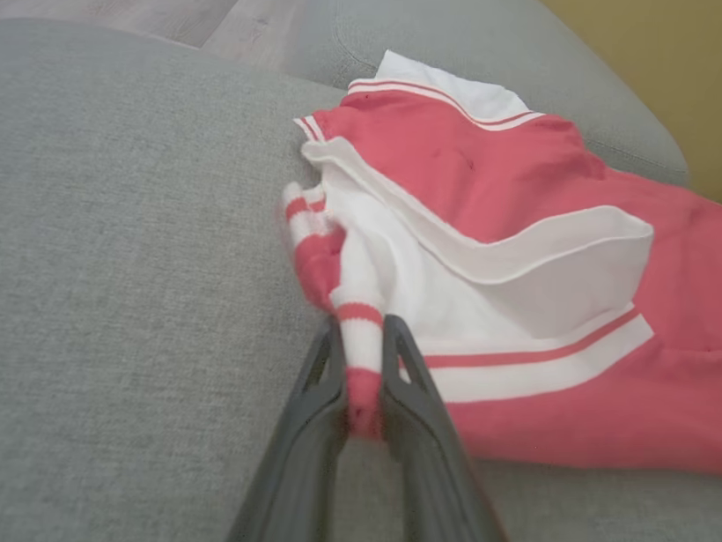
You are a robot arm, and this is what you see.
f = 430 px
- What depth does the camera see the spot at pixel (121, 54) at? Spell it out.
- twenty-six centimetres
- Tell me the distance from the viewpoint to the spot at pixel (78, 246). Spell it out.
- fifteen centimetres
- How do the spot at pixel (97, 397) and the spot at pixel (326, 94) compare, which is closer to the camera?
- the spot at pixel (97, 397)
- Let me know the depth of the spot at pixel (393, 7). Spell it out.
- fifty-four centimetres
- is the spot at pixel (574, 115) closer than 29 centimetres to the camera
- no
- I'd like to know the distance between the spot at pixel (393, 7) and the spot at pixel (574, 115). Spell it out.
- twenty-seven centimetres
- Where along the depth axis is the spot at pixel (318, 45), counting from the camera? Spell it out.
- fifty-one centimetres
